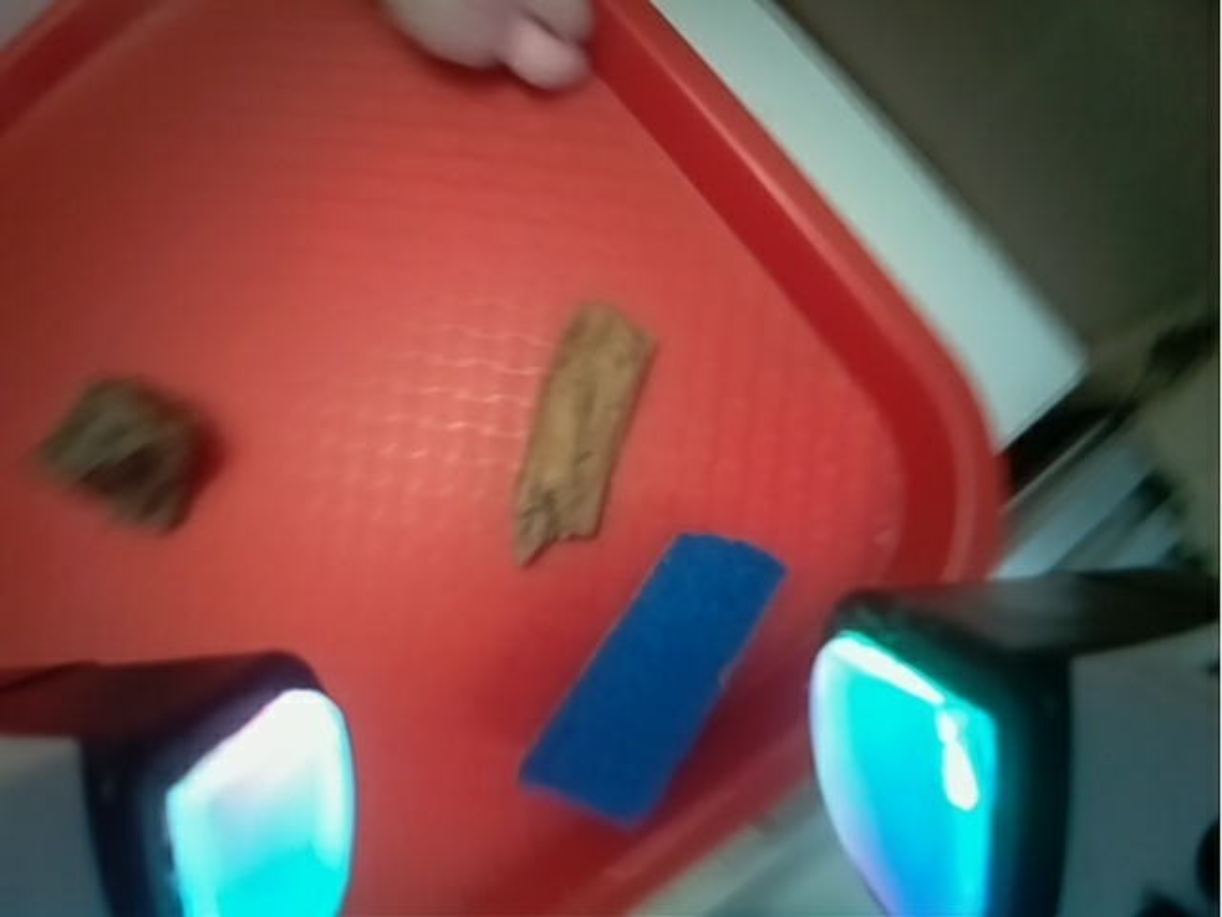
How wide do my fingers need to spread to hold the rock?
about 1.3 in
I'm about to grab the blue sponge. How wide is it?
about 1.1 in
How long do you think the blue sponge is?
about 2.7 in
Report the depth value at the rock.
about 5.3 in
